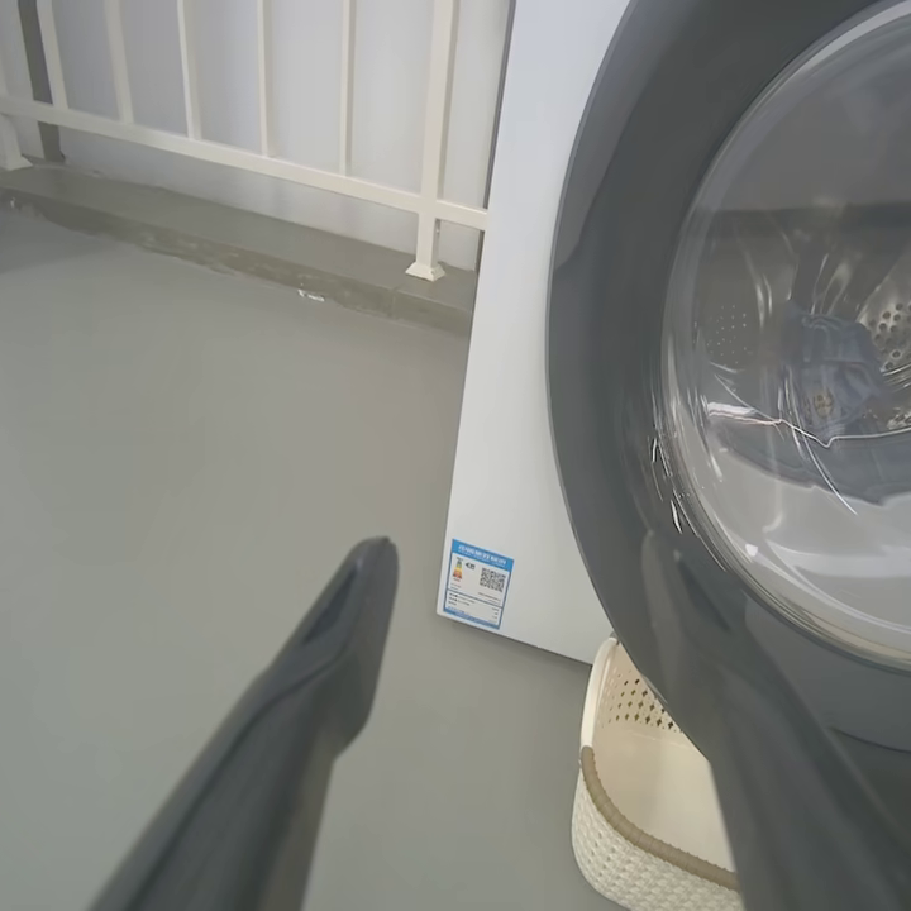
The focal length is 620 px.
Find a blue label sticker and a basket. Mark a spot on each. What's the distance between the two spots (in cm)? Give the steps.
Blue label sticker: at (478, 567), depth ≈ 61.4 cm
Basket: at (669, 807), depth ≈ 55.2 cm
Offset in the image plane ≈ 27.0 cm
Depth offset = 61.4 - 55.2 = 6.2 cm
Straight-line distance = sqrt(offset in the image plane^2 + depth offset^2) = sqrt(27.0^2 + 6.2^2) = 27.7 cm
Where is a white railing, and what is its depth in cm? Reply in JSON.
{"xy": [12, 105], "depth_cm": 127.5}
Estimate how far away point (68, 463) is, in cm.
78.7
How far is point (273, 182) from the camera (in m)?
1.33
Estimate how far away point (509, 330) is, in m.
0.48
